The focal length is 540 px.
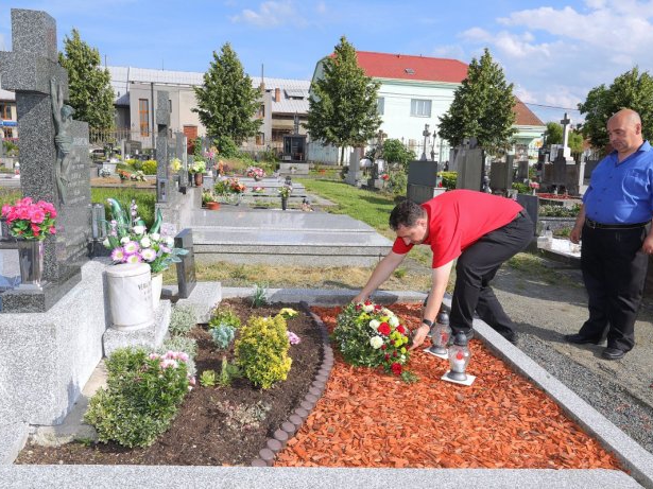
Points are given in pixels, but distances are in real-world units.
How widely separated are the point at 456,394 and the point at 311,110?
3385 cm

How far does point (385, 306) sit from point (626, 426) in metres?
2.27

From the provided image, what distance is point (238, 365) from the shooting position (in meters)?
3.27

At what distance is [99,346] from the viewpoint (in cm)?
351

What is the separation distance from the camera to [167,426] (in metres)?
2.64

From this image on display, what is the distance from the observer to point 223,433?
2.70 metres

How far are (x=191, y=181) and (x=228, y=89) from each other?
2533cm

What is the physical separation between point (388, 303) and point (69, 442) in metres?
3.11

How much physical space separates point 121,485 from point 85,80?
121 ft

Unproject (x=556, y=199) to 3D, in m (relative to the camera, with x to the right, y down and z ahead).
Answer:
(6.41, -1.24, 14.98)

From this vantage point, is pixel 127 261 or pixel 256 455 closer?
pixel 256 455

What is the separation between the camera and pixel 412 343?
3.67 m

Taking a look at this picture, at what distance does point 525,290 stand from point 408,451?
15.5ft

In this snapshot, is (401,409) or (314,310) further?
(314,310)

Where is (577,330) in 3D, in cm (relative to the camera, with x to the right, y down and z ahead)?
(247, 85, 530)

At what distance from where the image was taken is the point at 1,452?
246cm

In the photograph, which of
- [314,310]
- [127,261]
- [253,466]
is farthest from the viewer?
[314,310]

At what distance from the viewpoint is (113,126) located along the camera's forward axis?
36386 millimetres

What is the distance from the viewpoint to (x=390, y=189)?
19.9 m

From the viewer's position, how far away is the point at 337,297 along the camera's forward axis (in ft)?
16.6

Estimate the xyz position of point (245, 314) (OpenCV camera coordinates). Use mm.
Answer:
(-668, 581, 4507)

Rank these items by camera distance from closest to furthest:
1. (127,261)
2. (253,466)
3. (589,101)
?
(253,466), (127,261), (589,101)

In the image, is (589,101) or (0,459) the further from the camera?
(589,101)
